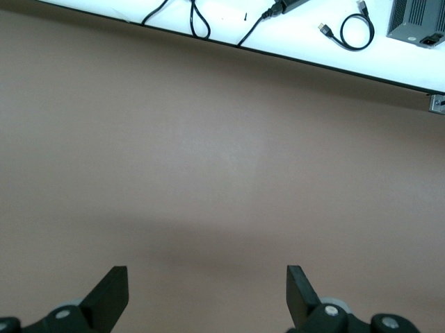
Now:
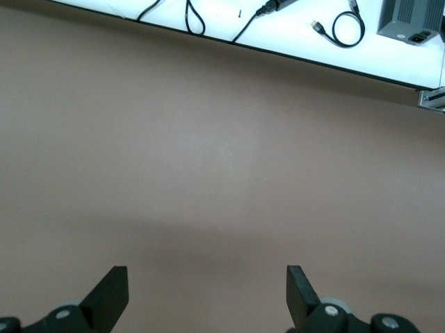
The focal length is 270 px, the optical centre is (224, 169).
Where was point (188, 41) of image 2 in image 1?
[193, 44]
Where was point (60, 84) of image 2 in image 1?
[64, 89]
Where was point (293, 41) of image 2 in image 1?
[299, 45]
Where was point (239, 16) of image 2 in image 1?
[245, 20]
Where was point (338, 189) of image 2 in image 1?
[346, 196]
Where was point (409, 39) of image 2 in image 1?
[421, 41]
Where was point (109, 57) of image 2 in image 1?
[113, 61]
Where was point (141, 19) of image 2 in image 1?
[146, 22]
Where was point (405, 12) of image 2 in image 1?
[416, 14]
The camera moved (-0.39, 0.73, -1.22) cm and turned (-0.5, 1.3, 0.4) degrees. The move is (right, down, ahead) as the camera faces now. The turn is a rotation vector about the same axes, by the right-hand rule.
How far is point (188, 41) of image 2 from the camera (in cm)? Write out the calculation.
Same point in image 1: (193, 44)
Lens distortion: small
Corrected for the turn = (193, 44) rotated by (0.5, -1.3, -0.4) degrees = (186, 41)
Disparity in x = 186 − 188 = -2 px, too small to triangulate
Depth ≈ 61.6 cm
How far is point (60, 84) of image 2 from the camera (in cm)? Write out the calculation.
Same point in image 1: (64, 89)
Lens distortion: small
Corrected for the turn = (64, 89) rotated by (0.5, -1.3, -0.4) degrees = (55, 86)
Disparity in x = 55 − 60 = -5 px, too small to triangulate
Depth ≈ 58.4 cm
